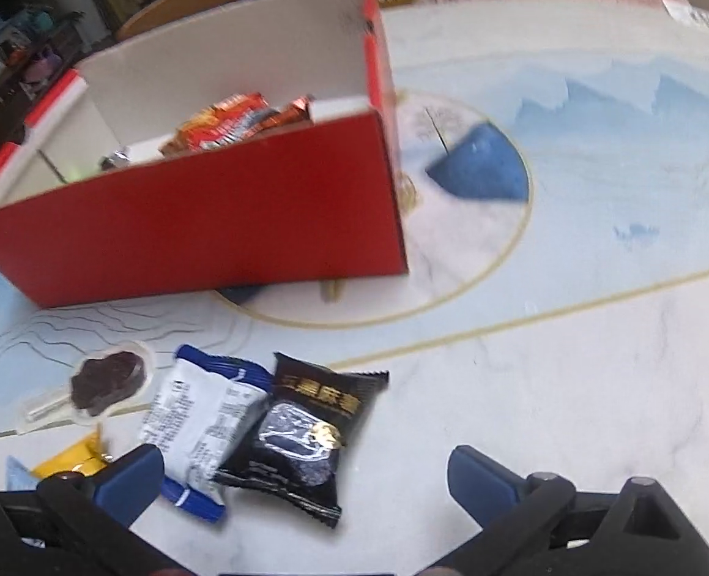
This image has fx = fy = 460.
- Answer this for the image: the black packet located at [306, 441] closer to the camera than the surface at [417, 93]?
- Yes.
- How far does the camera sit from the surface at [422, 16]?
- 48.6 cm.
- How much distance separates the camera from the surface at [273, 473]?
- 17.0 cm.
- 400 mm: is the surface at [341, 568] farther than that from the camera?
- No.
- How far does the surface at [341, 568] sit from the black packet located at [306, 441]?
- 6.0 cm.
